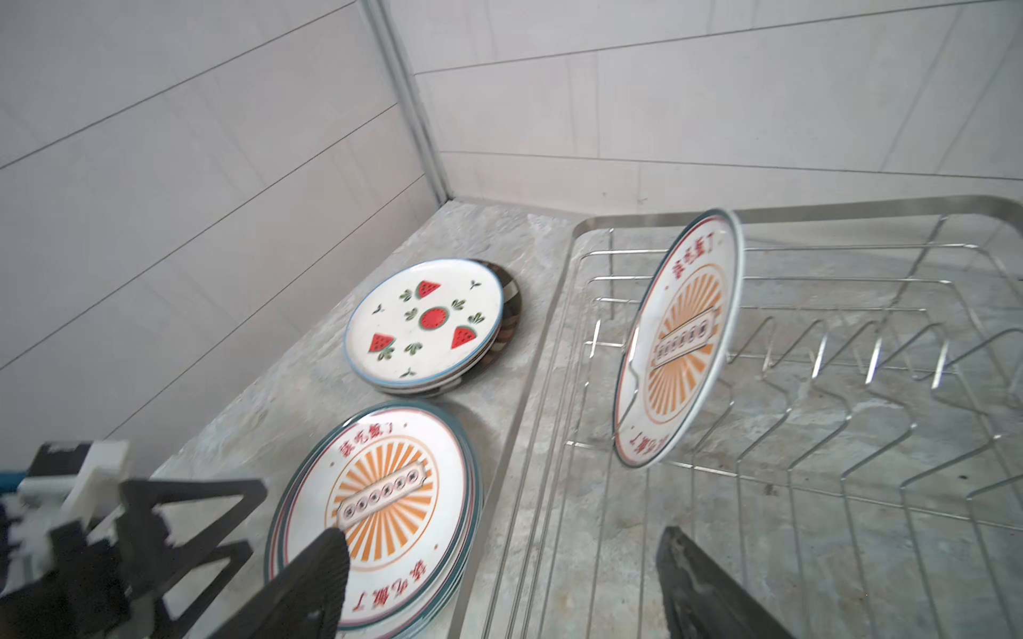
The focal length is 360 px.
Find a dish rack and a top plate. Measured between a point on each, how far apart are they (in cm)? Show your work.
Dish rack: pixel (839, 475), depth ≈ 26.8 cm
Top plate: pixel (683, 325), depth ≈ 25.4 cm
Offset across the image ≈ 16.3 cm
Depth offset = 26.8 - 25.4 = 1.4 cm
Total distance = sqrt(offset across the image^2 + depth offset^2) = sqrt(16.3^2 + 1.4^2) = 16.4 cm
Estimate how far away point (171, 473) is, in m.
0.459
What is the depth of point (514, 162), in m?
0.610
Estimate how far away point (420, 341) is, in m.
0.435
